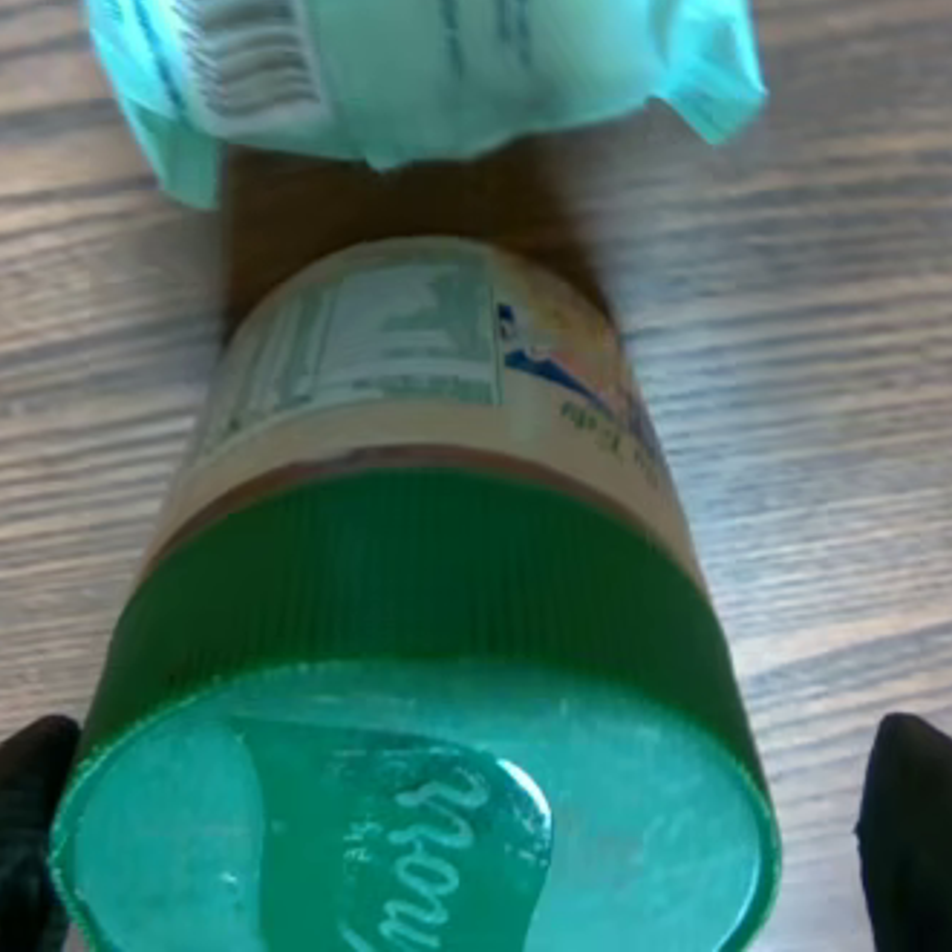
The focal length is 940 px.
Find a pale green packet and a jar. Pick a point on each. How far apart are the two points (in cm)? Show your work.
Pale green packet: at (405, 33), depth ~ 10.5 cm
Jar: at (405, 463), depth ~ 8.6 cm
Difference across the image ~ 4.8 cm
Depth difference = 10.5 - 8.6 = 1.9 cm
Distance = sqrt(difference across the image**2 + depth difference**2) = sqrt(4.8**2 + 1.9**2) = 5.2 cm
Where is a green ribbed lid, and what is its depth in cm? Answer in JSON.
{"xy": [416, 783], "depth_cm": 7.7}
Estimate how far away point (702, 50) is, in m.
0.109
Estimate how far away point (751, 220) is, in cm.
13.7
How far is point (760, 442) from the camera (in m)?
0.159
